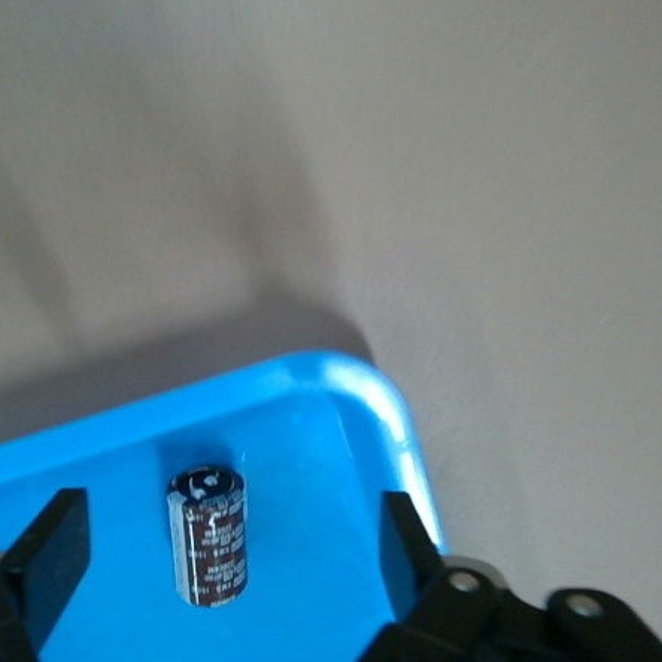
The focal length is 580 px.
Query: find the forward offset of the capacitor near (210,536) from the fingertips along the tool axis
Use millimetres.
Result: 51 mm
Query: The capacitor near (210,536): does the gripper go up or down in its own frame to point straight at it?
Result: Down
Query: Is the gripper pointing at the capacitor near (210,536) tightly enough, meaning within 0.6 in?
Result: Nope
